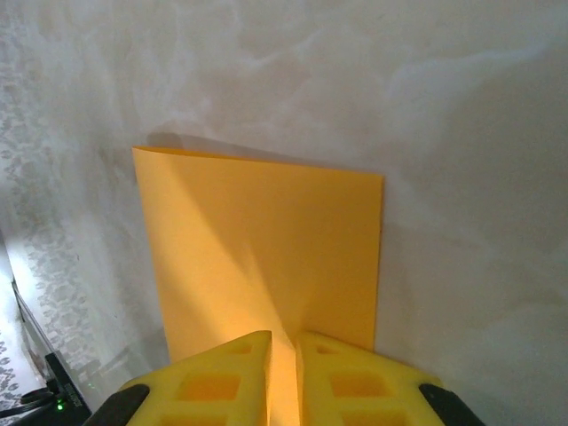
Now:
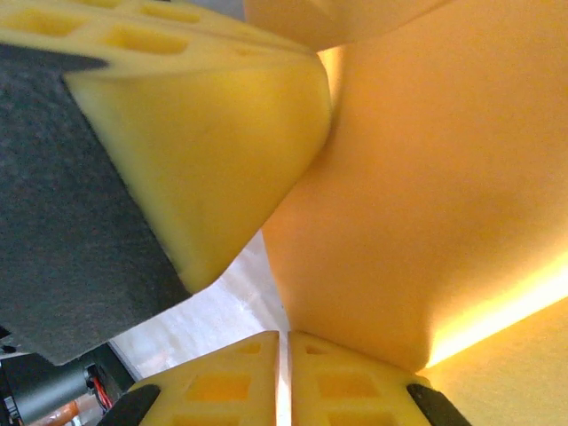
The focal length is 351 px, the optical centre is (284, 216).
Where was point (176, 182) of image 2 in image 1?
out of view
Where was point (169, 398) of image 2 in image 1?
on the gripper
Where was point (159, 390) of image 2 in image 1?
on the gripper
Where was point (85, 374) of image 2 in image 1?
out of view
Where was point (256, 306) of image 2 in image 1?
out of view
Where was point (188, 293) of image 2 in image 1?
out of view
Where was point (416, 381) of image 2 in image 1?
on the gripper
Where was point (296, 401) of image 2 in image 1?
on the gripper
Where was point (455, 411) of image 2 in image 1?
on the gripper
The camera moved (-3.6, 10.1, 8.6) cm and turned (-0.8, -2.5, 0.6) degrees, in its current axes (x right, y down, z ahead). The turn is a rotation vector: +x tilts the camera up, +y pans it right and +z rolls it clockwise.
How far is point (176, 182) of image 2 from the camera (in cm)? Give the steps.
Same point in image 1: out of view, so can't triangulate
Depth ~ 4.3 cm
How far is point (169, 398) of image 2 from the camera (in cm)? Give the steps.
Same point in image 1: it moves with the camera, so can't triangulate
Depth ~ 6.0 cm
